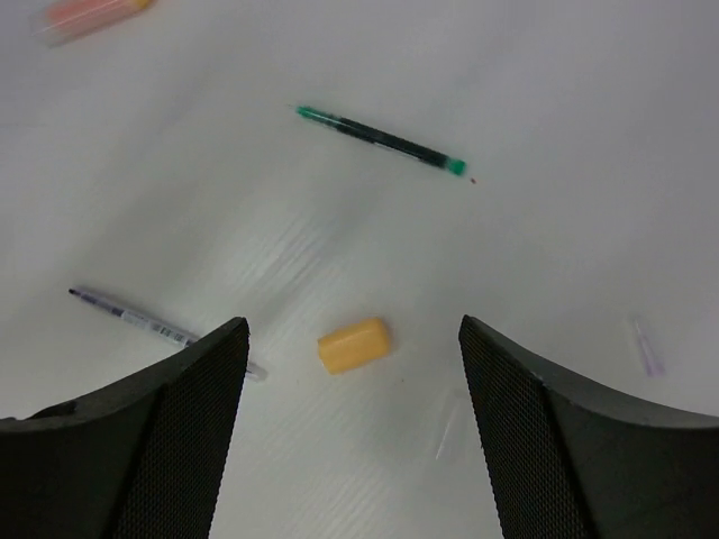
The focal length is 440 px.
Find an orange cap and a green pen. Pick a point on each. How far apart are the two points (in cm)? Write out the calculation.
Orange cap: at (354, 344), depth ~ 25.8 cm
Green pen: at (382, 140), depth ~ 28.2 cm
Difference across the image ~ 12.8 cm
Depth difference = 28.2 - 25.8 = 2.4 cm
Straight-line distance = sqrt(difference across the image**2 + depth difference**2) = sqrt(12.8**2 + 2.4**2) = 13.0 cm
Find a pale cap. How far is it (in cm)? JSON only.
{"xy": [644, 346], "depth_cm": 25.9}
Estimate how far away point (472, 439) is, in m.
0.263
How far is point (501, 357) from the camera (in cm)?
11.0
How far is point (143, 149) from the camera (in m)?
0.301
